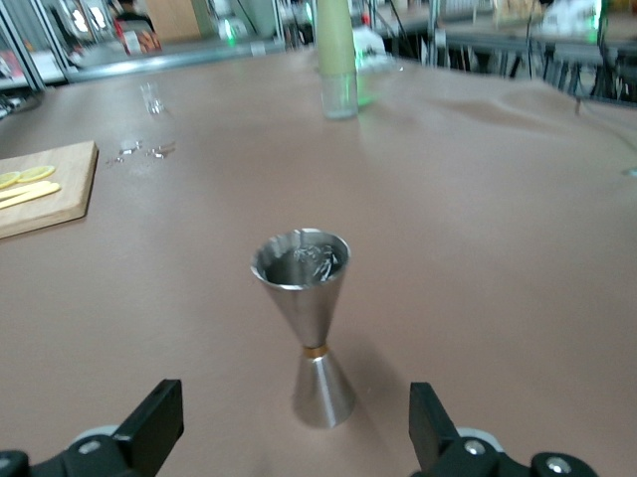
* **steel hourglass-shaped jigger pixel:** [308, 317]
